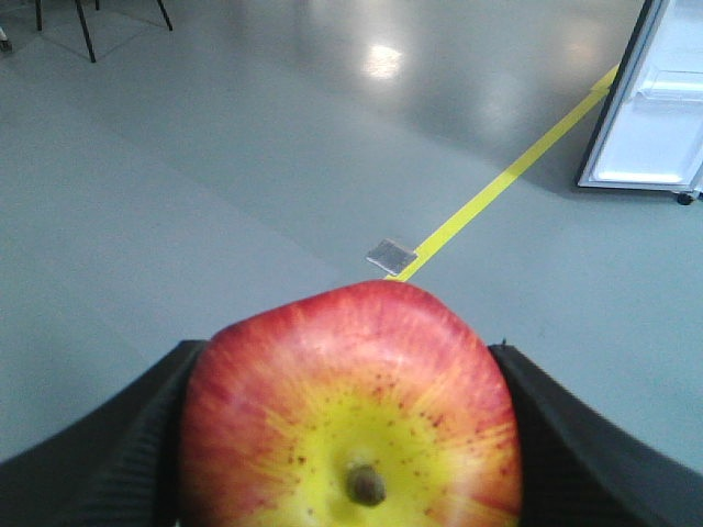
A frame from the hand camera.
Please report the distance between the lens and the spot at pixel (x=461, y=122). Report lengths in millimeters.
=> I'd estimate 2205 mm.
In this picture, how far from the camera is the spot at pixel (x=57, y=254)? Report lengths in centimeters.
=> Roughly 158.0 cm from the viewpoint.
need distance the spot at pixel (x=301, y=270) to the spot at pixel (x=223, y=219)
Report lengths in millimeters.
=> That's roughly 341 mm.
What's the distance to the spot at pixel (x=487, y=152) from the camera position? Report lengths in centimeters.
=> That's 204.8 cm.
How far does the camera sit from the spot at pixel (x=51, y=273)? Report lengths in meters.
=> 1.522 m from the camera.
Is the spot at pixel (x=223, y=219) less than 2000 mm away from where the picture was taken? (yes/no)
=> yes
